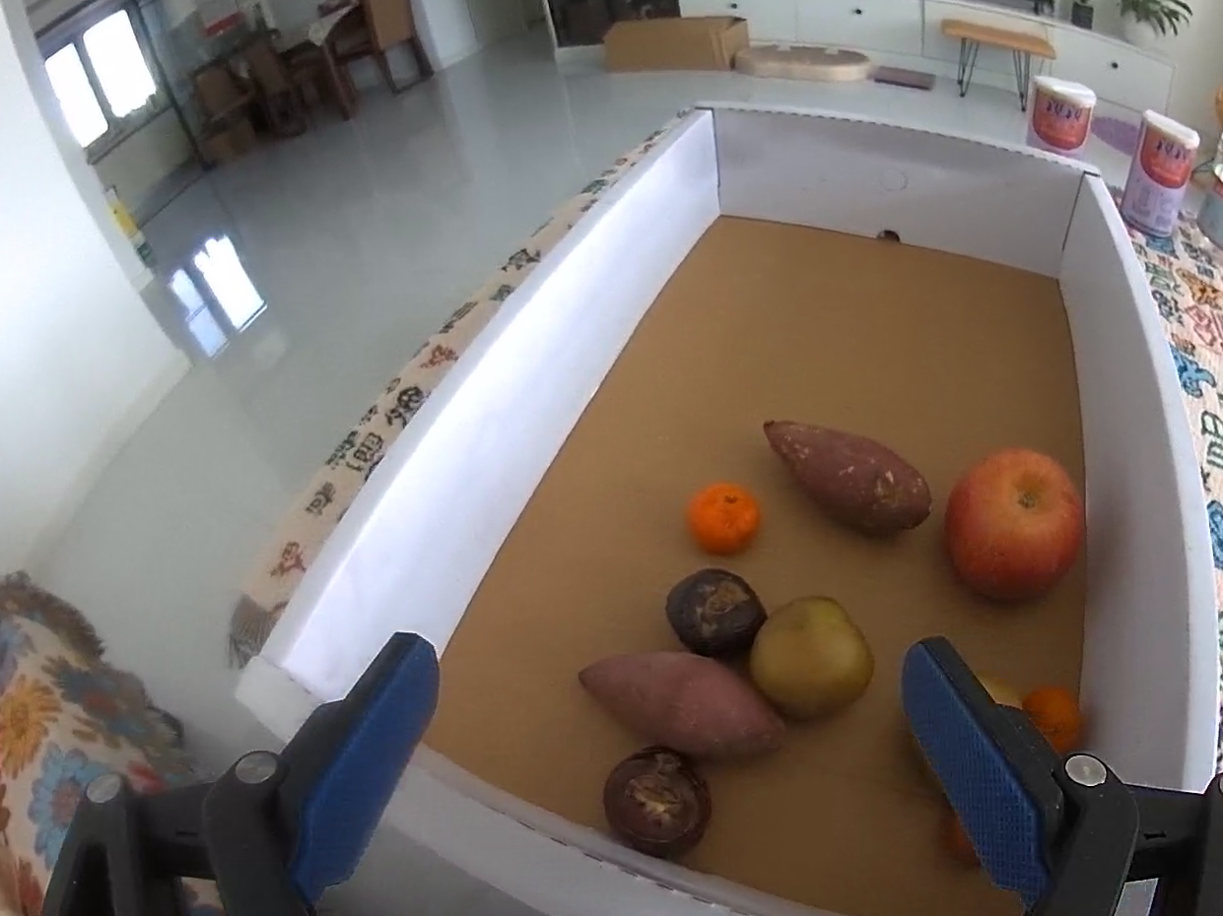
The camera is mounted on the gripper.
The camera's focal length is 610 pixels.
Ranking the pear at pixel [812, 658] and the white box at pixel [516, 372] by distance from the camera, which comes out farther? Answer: The white box.
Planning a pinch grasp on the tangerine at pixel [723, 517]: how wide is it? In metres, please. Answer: 0.034 metres.
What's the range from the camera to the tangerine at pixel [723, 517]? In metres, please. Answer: 0.275 metres.
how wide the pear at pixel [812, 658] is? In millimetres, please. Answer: 44 millimetres.
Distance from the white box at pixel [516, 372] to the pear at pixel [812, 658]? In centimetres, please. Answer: 18.2 centimetres.
